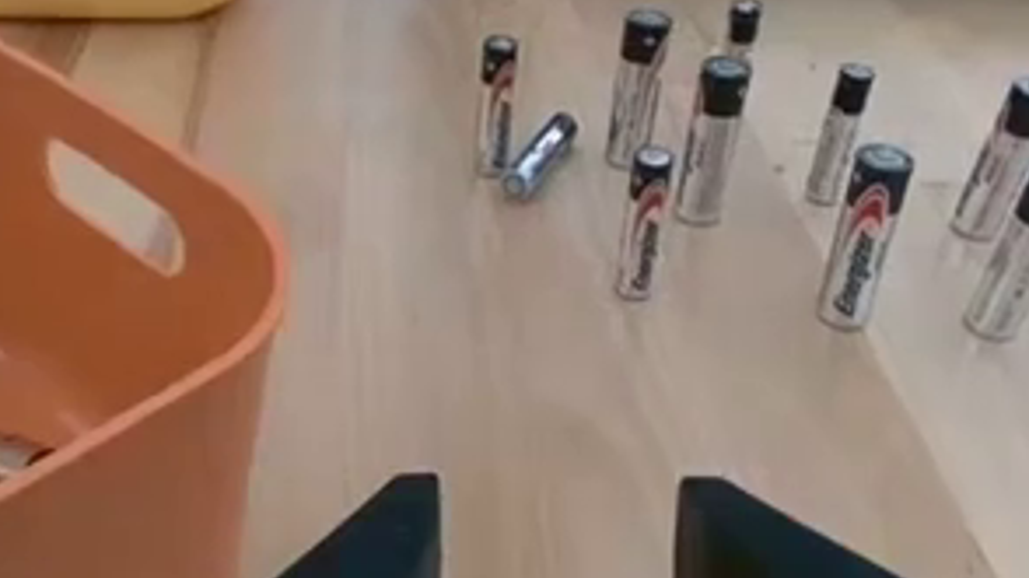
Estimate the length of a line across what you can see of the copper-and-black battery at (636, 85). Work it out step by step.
Physical span ≈ 5.2 cm
Edge pixels: (622, 167), (649, 11)
Span in the image = √((649 - 622)² + (167 - 11)²) = 158 px
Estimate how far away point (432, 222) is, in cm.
33.5
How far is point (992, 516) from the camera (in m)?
0.257
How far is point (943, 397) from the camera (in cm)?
28.7
